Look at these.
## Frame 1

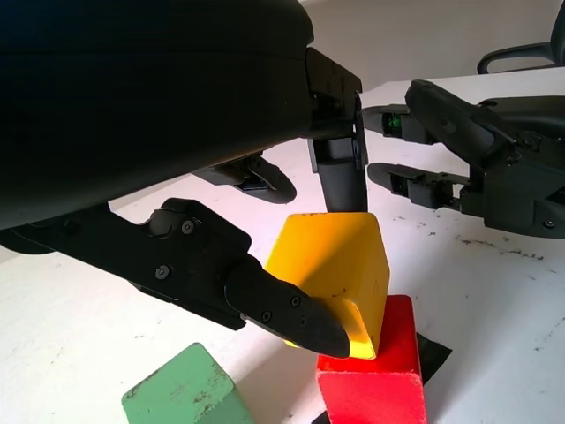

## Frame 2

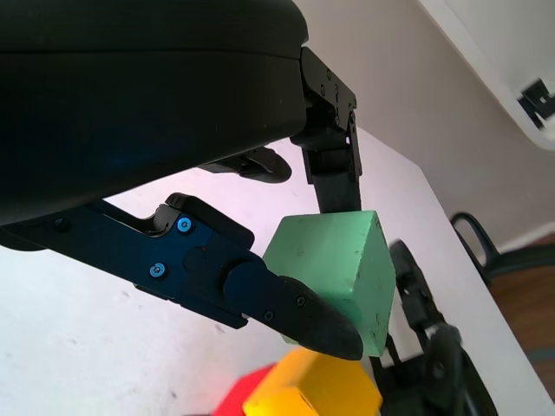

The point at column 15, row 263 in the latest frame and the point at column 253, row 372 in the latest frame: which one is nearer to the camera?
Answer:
the point at column 15, row 263 in the latest frame
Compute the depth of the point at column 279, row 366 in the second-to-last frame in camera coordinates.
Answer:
21.1cm
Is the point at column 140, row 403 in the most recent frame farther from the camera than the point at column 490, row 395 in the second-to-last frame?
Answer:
yes
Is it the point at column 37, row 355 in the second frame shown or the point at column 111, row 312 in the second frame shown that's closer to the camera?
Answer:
the point at column 37, row 355 in the second frame shown
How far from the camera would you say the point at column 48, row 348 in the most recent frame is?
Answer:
18.1cm
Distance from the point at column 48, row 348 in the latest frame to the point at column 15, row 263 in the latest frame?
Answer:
5.2cm
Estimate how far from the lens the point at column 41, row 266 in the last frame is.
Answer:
19.8cm
